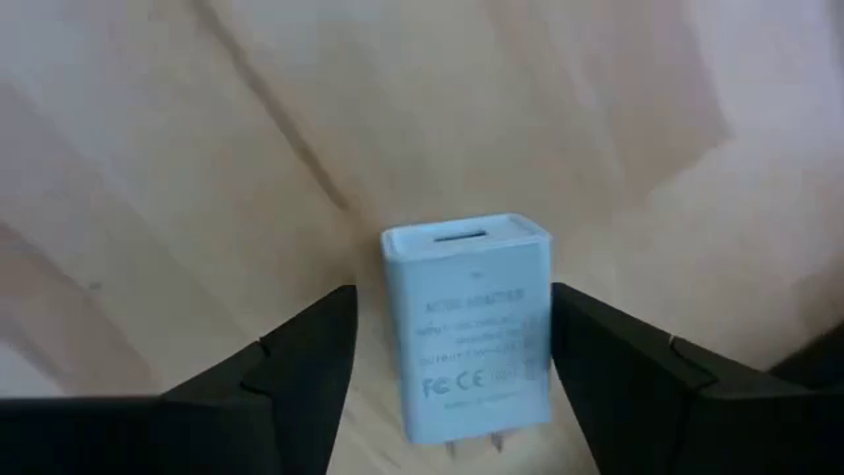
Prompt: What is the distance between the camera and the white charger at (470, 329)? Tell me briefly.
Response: It's roughly 9 cm from the lens.

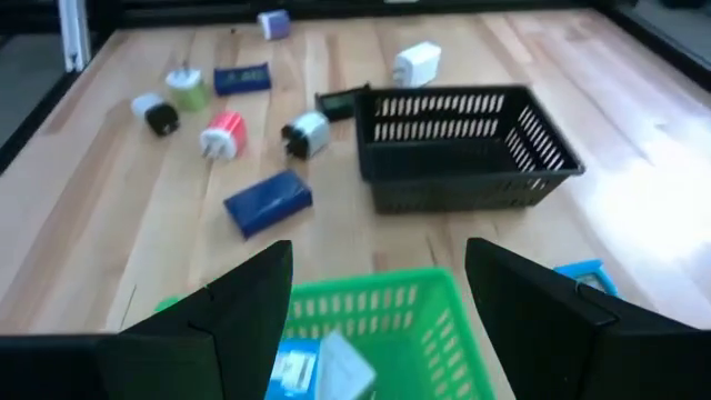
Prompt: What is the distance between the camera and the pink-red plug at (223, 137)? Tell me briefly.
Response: It's roughly 32 cm from the lens.

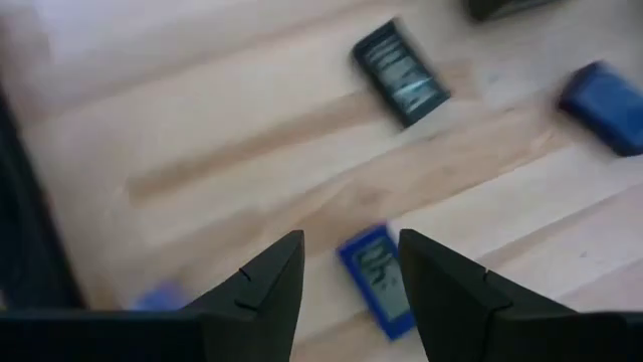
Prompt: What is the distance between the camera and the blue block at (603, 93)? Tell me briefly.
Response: It's roughly 21 cm from the lens.

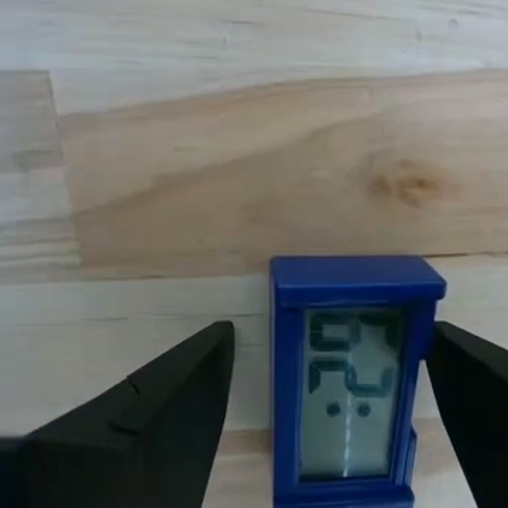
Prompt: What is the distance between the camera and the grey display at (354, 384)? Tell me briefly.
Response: It's roughly 10 cm from the lens.

